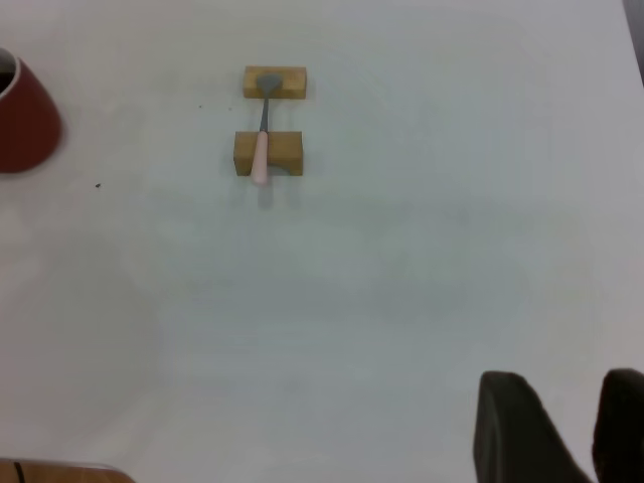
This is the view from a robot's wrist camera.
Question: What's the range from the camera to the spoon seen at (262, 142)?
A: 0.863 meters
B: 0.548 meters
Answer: B

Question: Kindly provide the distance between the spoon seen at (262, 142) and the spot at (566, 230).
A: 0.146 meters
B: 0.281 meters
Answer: B

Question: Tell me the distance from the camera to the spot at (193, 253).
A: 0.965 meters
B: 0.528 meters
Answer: B

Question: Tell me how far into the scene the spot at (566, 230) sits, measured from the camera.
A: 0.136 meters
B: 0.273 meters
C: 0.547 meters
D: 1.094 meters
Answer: C

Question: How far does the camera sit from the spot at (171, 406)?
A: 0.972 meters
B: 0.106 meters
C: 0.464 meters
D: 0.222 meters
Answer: C

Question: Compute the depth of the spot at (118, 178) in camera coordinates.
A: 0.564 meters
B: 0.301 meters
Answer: A

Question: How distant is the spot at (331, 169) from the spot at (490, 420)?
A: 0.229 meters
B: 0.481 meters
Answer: B

